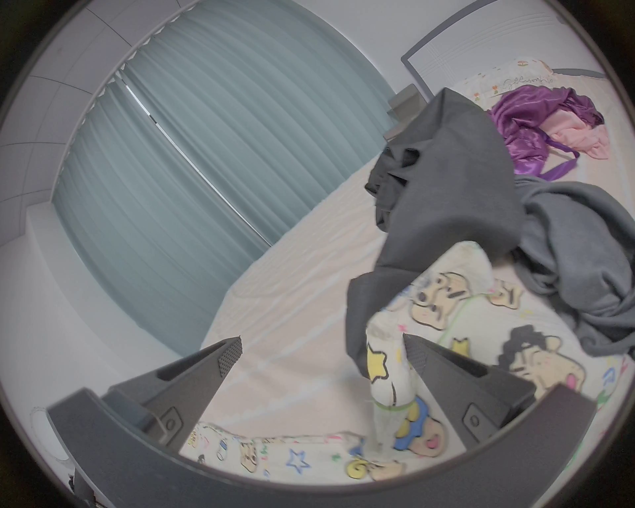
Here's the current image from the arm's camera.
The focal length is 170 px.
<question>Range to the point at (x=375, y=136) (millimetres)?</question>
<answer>1202mm.</answer>
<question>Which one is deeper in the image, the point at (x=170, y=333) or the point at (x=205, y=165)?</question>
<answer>The point at (x=170, y=333).</answer>
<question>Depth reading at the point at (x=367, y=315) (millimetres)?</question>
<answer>130mm.</answer>
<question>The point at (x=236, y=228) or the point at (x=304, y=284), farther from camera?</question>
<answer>The point at (x=236, y=228).</answer>
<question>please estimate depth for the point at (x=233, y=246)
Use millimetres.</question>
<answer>1204mm.</answer>
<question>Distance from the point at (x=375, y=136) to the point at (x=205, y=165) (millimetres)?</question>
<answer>1331mm.</answer>
